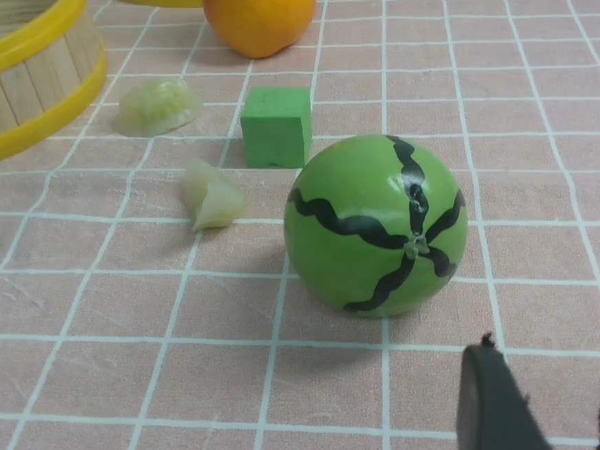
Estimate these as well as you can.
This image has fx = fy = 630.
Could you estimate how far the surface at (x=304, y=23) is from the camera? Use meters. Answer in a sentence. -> The camera is separated from the surface at (x=304, y=23) by 0.472 m.
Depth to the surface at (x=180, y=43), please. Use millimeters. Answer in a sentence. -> From where the picture was taken, the surface at (x=180, y=43) is about 505 mm away.
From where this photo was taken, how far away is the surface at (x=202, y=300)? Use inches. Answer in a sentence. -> The depth of the surface at (x=202, y=300) is 11.8 in.
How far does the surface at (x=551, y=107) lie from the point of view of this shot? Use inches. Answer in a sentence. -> The camera is separated from the surface at (x=551, y=107) by 15.6 in.
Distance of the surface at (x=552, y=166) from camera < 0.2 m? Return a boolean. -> false
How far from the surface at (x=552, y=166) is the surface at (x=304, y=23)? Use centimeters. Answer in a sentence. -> The surface at (x=304, y=23) and the surface at (x=552, y=166) are 21.6 cm apart.
